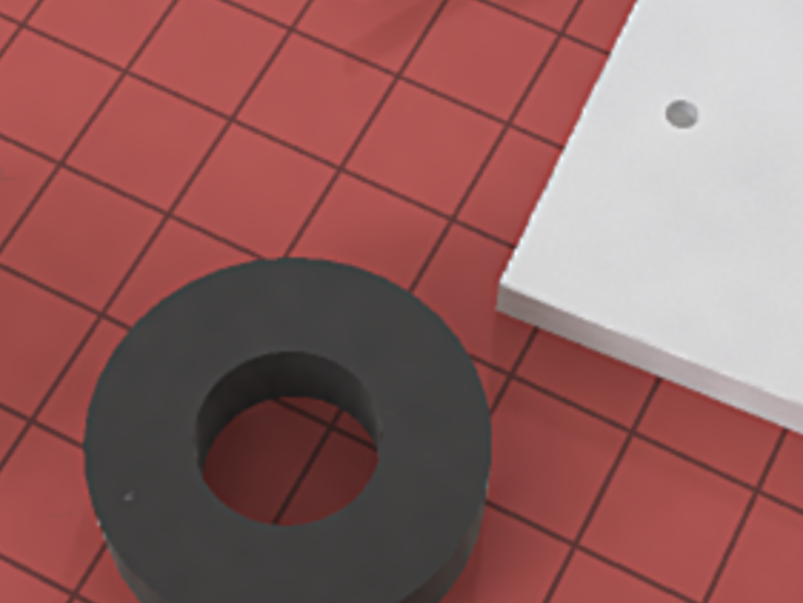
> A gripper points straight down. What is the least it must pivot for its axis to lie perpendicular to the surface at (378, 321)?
Around 0 deg.
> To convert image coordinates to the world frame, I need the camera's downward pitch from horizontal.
Around 63 deg.
